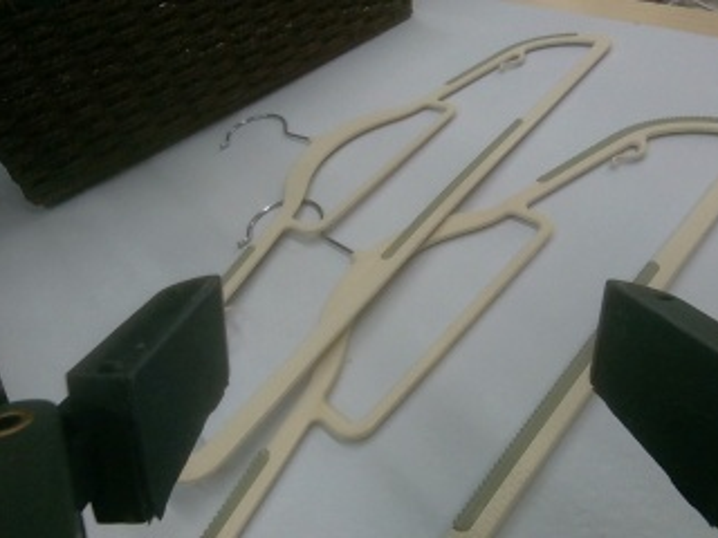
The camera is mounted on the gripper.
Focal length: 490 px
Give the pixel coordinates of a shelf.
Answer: I can't answer that: there isn't a shelf in the photo.
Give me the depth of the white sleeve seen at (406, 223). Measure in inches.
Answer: I don't see the white sleeve anywhere in the frame.
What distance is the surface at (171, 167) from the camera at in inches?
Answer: roughly 14.3 inches
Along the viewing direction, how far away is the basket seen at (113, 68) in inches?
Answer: roughly 13.1 inches
